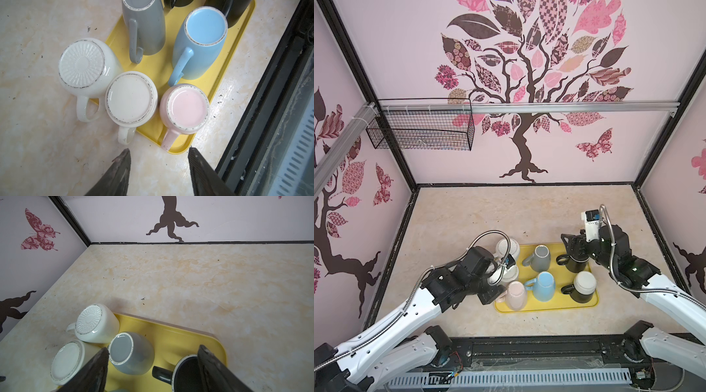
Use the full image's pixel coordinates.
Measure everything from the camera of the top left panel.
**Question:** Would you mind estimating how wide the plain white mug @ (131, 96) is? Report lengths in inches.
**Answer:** around 3.1 in

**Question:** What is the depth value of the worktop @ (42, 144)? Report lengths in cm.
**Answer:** around 24.5 cm

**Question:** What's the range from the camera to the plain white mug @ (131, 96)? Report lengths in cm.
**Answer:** around 16.5 cm

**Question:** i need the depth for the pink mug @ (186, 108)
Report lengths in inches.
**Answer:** around 5.3 in

